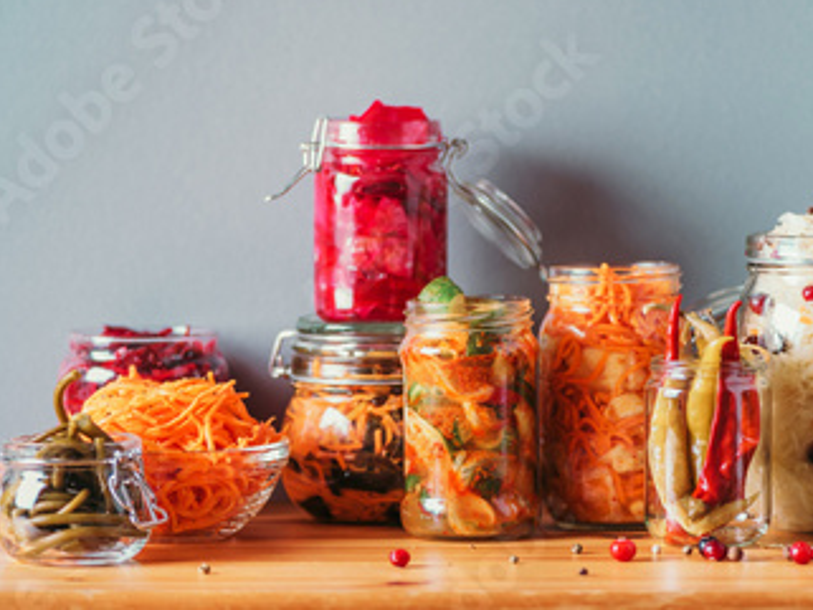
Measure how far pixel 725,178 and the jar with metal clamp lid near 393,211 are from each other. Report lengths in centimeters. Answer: 21.8 cm
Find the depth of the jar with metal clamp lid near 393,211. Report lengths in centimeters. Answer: 115.5 cm
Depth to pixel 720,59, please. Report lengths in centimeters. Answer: 124.1 cm
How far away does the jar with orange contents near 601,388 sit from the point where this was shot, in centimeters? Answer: 111.5 cm
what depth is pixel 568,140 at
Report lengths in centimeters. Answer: 124.4 cm
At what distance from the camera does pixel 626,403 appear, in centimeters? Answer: 111.4 cm
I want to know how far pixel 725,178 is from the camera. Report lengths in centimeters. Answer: 123.9 cm
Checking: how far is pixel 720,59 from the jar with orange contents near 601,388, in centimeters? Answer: 24.1 cm
